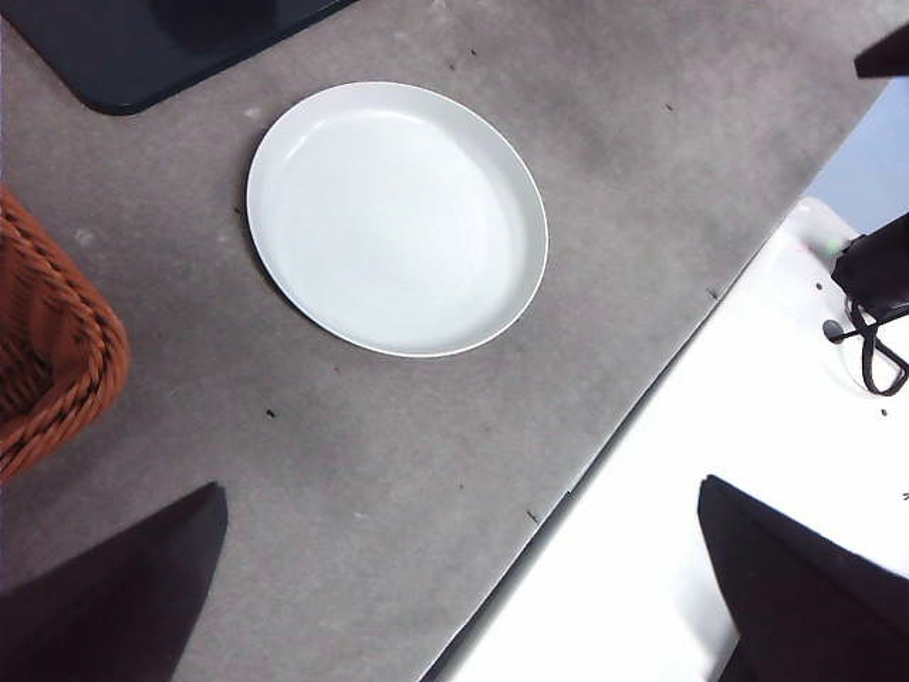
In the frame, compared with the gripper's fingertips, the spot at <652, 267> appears higher.
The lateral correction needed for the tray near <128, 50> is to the left.
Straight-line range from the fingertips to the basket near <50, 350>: 26.7 centimetres.
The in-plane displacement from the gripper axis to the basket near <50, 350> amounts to 19.5 centimetres to the left and 3.9 centimetres down.
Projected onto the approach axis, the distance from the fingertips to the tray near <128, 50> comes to 31.4 centimetres.
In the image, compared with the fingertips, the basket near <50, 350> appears higher.
